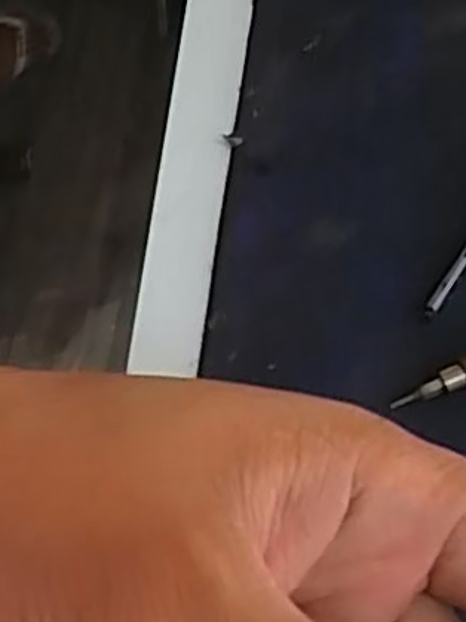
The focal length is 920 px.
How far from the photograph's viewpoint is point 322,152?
10.89 inches

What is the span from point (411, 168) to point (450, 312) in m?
0.048

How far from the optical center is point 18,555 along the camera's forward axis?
127 mm

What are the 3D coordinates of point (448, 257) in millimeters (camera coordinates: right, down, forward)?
(62, -16, 262)

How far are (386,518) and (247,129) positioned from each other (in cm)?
16.0

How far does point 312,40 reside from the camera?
291mm

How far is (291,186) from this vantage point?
10.78 inches

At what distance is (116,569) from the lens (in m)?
0.124

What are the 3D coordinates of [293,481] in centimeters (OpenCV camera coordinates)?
(1.0, 2.7, 14.6)

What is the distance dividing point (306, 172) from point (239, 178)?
0.067 feet

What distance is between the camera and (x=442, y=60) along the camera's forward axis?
0.943ft

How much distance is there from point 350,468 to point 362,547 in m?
0.013

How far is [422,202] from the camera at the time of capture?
27.0cm

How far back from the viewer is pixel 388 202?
27.0cm

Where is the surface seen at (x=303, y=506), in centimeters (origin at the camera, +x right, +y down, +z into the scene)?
(1.1, 3.0, 14.5)

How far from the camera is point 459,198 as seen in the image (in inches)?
10.60
